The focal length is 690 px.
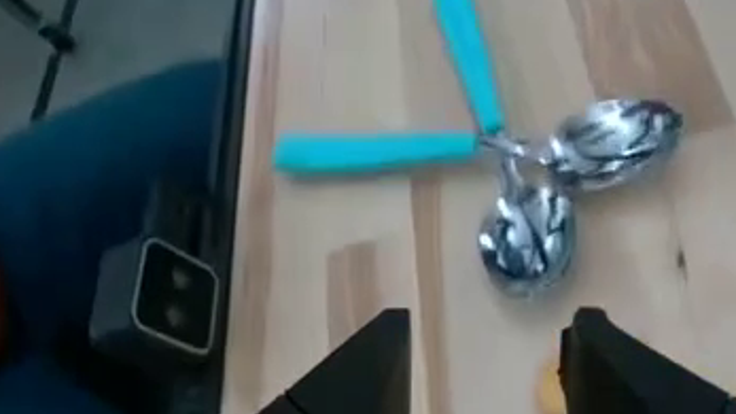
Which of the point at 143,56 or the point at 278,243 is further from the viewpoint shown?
the point at 143,56

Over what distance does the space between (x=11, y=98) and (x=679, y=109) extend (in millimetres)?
2760

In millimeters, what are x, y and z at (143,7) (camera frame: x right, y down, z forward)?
(-770, -687, 2451)

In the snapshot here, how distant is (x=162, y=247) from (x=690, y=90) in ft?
0.744

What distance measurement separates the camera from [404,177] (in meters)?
0.313

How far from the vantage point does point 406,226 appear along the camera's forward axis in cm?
29.9

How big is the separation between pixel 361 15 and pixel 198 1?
204.0 cm

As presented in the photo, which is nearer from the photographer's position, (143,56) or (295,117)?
(295,117)

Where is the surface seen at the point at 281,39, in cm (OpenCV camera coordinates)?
(-5.1, -10.0, 41.8)

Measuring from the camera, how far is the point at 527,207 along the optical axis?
250 millimetres

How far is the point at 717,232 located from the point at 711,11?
0.334 feet

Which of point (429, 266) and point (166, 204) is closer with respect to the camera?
point (429, 266)

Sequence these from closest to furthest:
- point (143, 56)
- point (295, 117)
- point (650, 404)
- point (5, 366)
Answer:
1. point (650, 404)
2. point (295, 117)
3. point (5, 366)
4. point (143, 56)

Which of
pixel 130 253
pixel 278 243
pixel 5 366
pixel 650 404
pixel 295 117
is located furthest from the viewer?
pixel 5 366

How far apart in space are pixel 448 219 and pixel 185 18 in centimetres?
215.1

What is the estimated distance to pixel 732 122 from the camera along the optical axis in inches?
9.64

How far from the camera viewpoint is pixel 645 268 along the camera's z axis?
0.235 meters

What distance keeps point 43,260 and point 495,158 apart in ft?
1.770

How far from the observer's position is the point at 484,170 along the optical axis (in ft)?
0.957

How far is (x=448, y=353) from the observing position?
25.8 centimetres

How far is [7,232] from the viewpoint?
67.2cm

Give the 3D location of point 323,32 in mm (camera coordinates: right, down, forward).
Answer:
(-25, -99, 399)

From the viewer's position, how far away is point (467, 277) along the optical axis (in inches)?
10.66
